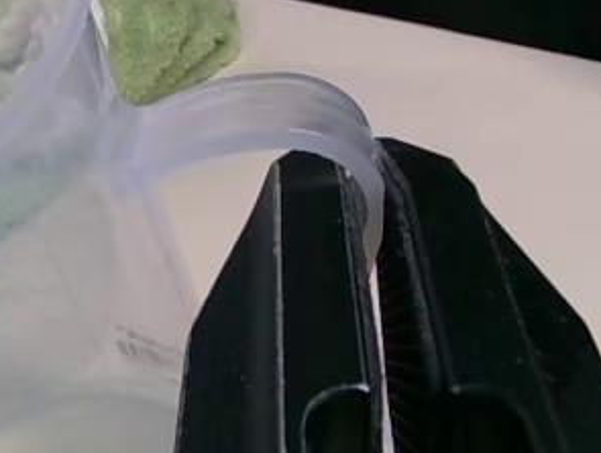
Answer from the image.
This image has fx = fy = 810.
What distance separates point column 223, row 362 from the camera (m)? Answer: 0.065 metres
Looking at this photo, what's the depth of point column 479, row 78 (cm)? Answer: 24.8 centimetres
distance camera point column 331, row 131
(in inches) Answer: 3.5 inches
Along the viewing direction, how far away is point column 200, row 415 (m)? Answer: 0.062 metres
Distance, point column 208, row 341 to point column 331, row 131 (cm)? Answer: 3.2 centimetres
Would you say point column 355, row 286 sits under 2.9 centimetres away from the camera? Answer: nope
